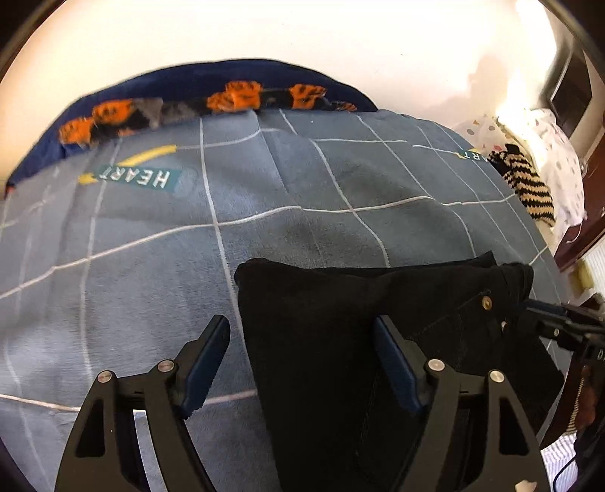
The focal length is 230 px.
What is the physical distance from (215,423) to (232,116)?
0.33 metres

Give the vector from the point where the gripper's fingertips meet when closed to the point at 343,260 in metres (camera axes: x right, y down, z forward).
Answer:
(0.032, -0.032, 0.045)

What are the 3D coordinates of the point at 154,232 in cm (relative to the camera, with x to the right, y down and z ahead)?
(-12.0, -2.0, 16.4)

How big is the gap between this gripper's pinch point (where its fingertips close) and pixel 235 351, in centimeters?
4.6

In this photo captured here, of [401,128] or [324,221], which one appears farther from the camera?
[401,128]

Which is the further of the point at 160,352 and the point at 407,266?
the point at 407,266

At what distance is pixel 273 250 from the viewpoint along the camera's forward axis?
0.17m

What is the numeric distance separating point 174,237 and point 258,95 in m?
0.23

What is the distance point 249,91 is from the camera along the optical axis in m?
0.26

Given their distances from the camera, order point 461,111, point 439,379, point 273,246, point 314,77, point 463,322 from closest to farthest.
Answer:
point 439,379 < point 463,322 < point 273,246 < point 314,77 < point 461,111

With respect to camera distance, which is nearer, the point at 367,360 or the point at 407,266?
the point at 367,360

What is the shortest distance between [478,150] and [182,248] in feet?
2.83

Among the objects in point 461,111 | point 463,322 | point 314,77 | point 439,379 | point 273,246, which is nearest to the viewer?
point 439,379

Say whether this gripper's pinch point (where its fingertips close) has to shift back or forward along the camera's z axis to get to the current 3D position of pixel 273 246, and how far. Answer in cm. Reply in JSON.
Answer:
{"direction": "forward", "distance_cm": 4.2}

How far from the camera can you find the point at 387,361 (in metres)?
0.09

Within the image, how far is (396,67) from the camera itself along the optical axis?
40.1 cm

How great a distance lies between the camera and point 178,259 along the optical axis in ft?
0.51

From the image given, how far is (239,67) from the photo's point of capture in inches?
9.92

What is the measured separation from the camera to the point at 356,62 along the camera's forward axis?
0.38 m

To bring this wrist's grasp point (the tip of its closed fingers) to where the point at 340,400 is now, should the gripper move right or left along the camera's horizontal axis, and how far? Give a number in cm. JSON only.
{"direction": "right", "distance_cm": 1.9}

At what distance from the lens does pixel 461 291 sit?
12.9 centimetres

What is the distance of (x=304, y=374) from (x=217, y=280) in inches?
3.47

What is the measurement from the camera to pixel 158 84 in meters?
0.21

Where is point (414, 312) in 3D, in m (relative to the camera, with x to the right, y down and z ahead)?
(0.065, 0.031, 0.119)

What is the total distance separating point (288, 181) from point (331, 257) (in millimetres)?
87

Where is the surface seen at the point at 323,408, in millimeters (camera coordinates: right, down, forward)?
(11, 71, 93)

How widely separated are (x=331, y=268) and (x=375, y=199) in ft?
0.32
